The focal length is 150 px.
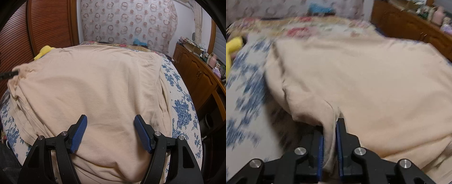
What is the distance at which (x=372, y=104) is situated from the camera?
22.0cm

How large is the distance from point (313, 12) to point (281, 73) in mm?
1789

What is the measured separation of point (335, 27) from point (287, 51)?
1050 millimetres

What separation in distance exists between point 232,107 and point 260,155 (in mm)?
91

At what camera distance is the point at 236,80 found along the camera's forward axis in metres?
0.215

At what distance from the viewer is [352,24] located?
1.343m

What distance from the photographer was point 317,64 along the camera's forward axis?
27.8 centimetres

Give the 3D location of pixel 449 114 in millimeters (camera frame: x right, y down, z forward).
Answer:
(215, 46, 221)

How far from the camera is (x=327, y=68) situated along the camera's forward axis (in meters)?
0.274

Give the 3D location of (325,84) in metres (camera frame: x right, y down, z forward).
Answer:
(-0.023, -0.012, 0.239)

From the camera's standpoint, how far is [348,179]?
69 millimetres

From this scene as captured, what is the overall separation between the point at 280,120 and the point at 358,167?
0.139m

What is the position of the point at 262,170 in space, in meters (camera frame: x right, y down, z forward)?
(-0.039, 0.042, 0.062)

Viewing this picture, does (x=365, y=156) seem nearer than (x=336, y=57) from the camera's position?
Yes

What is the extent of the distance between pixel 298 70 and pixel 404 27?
1.740 metres

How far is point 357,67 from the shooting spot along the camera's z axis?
0.294 metres

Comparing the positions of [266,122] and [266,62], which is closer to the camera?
[266,122]

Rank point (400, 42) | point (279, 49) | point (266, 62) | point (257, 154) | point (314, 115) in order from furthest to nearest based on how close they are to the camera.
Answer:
point (400, 42)
point (279, 49)
point (266, 62)
point (257, 154)
point (314, 115)

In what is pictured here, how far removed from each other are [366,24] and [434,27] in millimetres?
769

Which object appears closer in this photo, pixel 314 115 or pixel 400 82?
pixel 314 115

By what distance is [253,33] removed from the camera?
36.12 inches

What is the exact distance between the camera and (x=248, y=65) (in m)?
0.250

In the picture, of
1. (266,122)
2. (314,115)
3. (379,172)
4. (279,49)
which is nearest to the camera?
(379,172)
